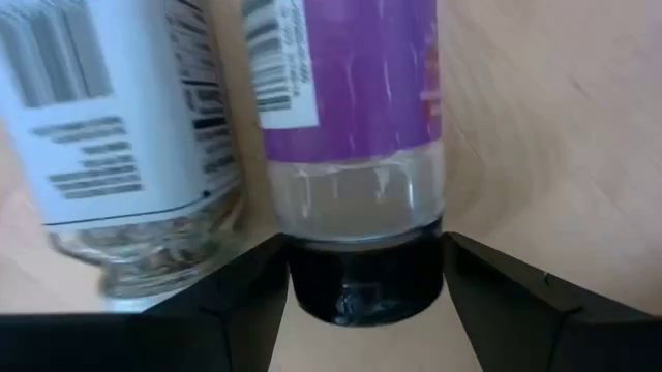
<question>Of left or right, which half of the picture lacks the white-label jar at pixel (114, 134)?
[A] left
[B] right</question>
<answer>[B] right</answer>
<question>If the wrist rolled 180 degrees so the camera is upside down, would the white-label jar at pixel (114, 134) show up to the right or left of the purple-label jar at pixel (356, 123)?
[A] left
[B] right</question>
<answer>[B] right</answer>
